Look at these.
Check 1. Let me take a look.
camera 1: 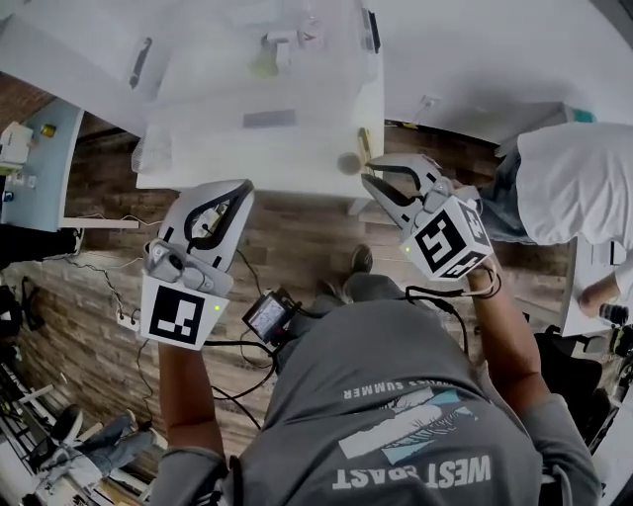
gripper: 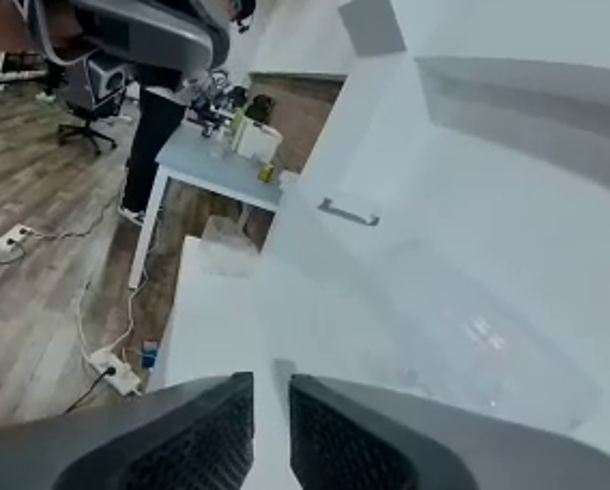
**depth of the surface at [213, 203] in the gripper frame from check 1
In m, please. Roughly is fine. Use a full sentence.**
The range from the camera to the surface at [213, 203] in the gripper frame from check 1 is 2.94 metres.

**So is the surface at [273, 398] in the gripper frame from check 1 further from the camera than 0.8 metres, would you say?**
no

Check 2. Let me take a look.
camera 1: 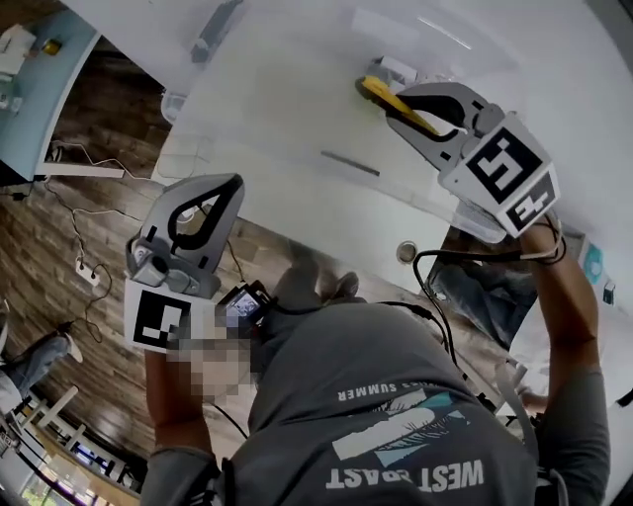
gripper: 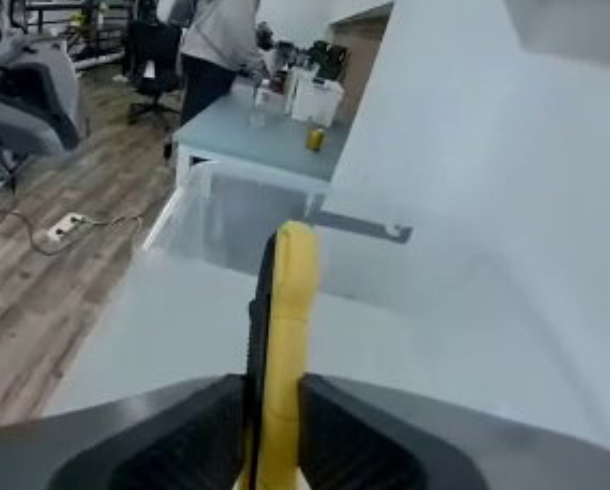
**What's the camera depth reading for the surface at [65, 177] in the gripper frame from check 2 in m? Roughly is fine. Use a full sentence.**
The surface at [65, 177] in the gripper frame from check 2 is at a depth of 1.81 metres.

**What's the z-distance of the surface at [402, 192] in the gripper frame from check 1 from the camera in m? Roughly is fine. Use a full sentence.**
The distance from the camera to the surface at [402, 192] in the gripper frame from check 1 is 0.95 metres.

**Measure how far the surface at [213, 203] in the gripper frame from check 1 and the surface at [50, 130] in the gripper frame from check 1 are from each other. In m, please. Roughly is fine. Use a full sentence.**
The surface at [213, 203] in the gripper frame from check 1 and the surface at [50, 130] in the gripper frame from check 1 sit about 1.88 metres from each other.

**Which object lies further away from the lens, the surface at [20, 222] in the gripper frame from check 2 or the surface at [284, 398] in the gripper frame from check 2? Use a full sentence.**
Of the surface at [20, 222] in the gripper frame from check 2 and the surface at [284, 398] in the gripper frame from check 2, the one with the larger depth is the surface at [20, 222] in the gripper frame from check 2.

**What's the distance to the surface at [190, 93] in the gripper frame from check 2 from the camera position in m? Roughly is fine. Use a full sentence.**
The camera is separated from the surface at [190, 93] in the gripper frame from check 2 by 1.57 metres.

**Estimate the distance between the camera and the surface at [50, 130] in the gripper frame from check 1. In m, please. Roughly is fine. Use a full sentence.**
The estimated depth of the surface at [50, 130] in the gripper frame from check 1 from the camera is 2.57 metres.

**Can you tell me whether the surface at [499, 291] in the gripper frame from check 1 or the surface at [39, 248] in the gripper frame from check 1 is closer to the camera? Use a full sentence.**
Of the surface at [499, 291] in the gripper frame from check 1 and the surface at [39, 248] in the gripper frame from check 1, the shallower in depth is the surface at [499, 291] in the gripper frame from check 1.

